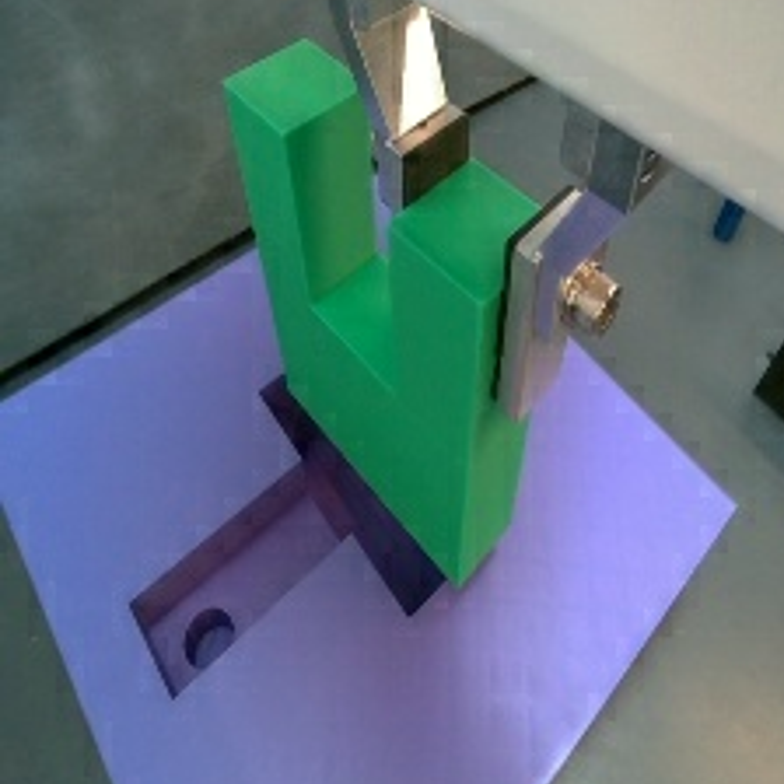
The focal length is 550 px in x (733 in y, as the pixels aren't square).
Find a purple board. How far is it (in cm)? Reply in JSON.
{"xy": [348, 736], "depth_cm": 18.2}
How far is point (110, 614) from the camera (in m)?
0.194
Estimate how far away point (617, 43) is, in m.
0.068
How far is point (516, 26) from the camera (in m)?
0.075
